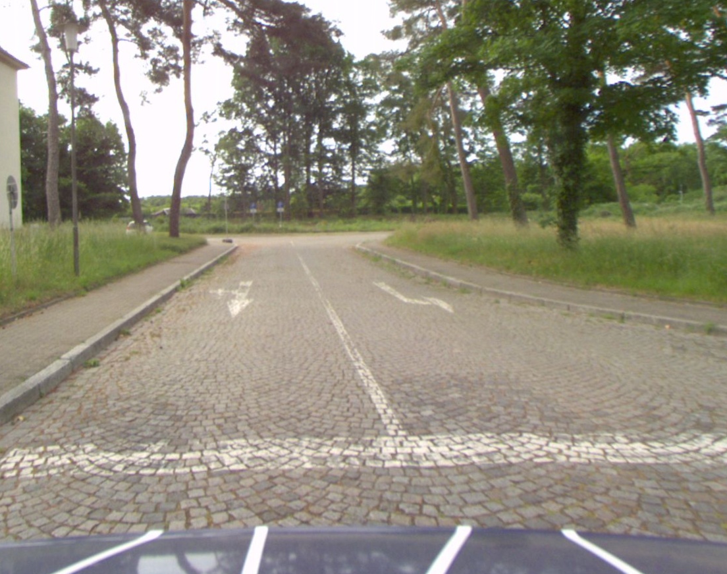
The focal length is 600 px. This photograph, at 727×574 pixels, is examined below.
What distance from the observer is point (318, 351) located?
739 centimetres

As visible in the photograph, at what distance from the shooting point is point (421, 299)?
12336 mm

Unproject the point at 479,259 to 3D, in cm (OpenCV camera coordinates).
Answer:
(310, -86, 1787)

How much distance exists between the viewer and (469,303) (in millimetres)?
12189

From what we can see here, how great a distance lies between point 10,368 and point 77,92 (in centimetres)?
1550

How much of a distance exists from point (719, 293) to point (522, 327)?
3.36 metres

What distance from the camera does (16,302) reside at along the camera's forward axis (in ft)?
29.9

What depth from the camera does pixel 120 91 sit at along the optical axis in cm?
3262

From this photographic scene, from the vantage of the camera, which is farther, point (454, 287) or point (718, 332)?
point (454, 287)

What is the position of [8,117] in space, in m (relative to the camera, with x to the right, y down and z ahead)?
(-22.58, -10.63, 34.00)

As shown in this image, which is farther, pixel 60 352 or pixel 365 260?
pixel 365 260

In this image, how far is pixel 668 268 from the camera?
1196 centimetres

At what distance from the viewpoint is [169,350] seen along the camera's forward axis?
7605 mm

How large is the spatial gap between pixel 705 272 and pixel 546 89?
813 cm

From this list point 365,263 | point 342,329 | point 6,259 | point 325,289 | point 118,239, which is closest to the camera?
point 342,329

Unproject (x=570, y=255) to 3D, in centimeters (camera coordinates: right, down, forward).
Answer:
(426, -74, 1381)

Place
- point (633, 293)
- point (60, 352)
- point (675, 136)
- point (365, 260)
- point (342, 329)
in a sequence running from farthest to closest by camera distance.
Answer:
point (365, 260)
point (675, 136)
point (633, 293)
point (342, 329)
point (60, 352)

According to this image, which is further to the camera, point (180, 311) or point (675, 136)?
point (675, 136)

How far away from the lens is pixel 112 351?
7.55 m

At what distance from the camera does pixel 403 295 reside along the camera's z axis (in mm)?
12819

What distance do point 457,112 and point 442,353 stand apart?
35325 mm

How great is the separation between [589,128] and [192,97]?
1932cm

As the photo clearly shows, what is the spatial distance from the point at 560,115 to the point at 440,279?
15.5 feet
